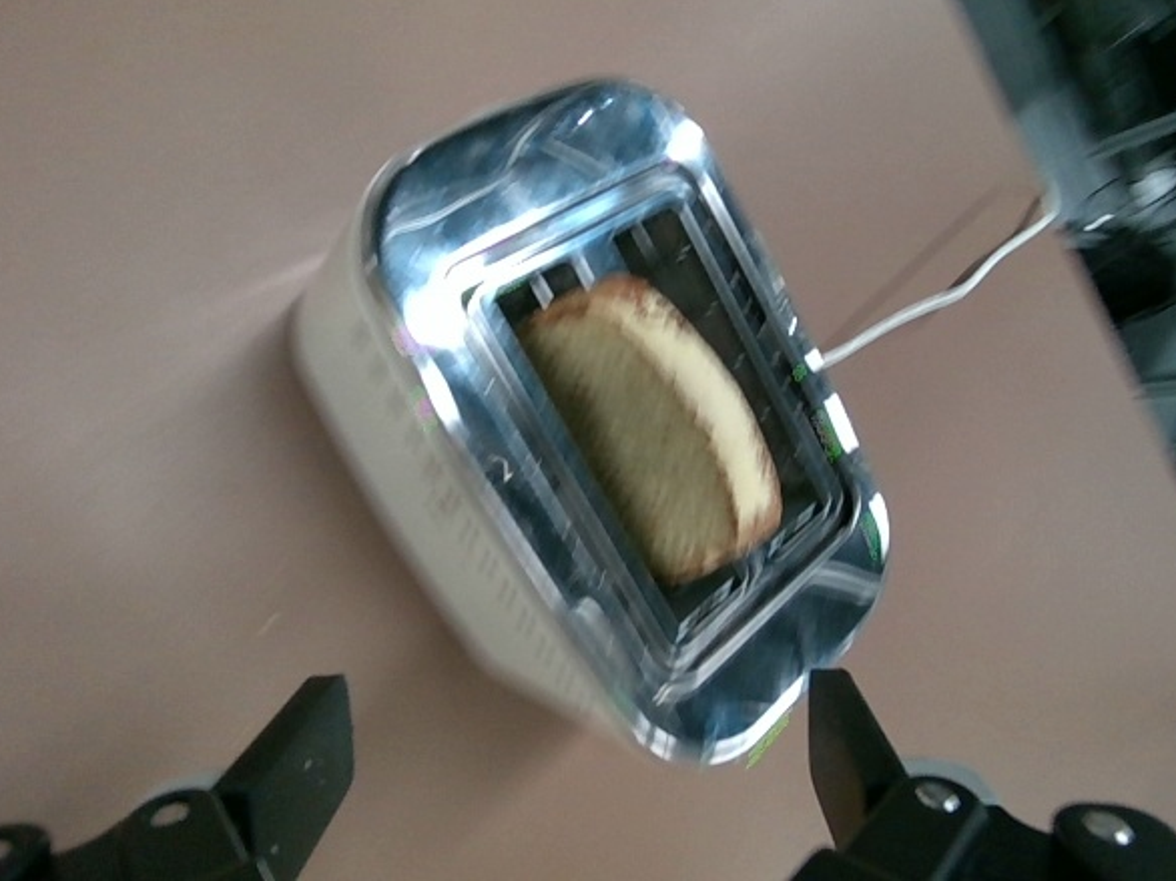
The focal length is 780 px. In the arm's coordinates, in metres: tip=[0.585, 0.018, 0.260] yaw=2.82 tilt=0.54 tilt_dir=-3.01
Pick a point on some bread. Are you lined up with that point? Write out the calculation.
Bread: pixel (655, 428)
Going straight down, the gripper lands at: (364, 576)
Gap right in the picture ≈ 0.060 m
Gap up in the picture ≈ 0.061 m
Picture right, in the arm's axes = (cos(yaw), sin(yaw)) = (cos(2.82), sin(2.82)) = (-0.949, 0.316)
Picture up, in the arm's axes = (-sin(yaw), cos(yaw)) = (-0.316, -0.949)
Move = gap right · picture right + gap up · picture up = 0.060 · (-0.949, 0.316) + 0.061 · (-0.316, -0.949) = (-0.076, -0.039) m
New position = tip + move = (0.585, 0.018) + (-0.076, -0.039) = (0.509, -0.021) m
Distance to move = √((-0.076)² + (-0.039)²) = 0.085 m
Lined up (within 0.02 m)? 0.085 ≥ 0.02, so no
